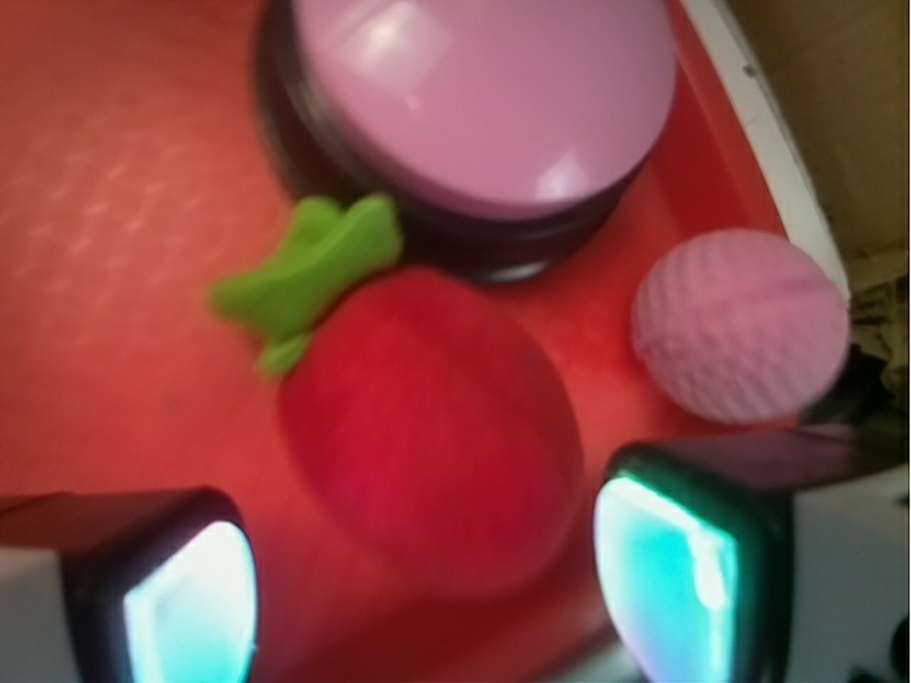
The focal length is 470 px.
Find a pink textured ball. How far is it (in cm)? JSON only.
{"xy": [740, 327], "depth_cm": 8.3}
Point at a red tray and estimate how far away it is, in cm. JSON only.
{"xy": [130, 214], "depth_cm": 9.2}
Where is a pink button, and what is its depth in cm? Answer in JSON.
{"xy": [484, 93], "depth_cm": 7.7}
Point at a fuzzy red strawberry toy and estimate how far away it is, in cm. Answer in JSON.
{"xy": [429, 429], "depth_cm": 6.4}
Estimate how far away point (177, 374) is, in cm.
9.2
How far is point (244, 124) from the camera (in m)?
0.098
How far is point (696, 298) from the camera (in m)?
0.088
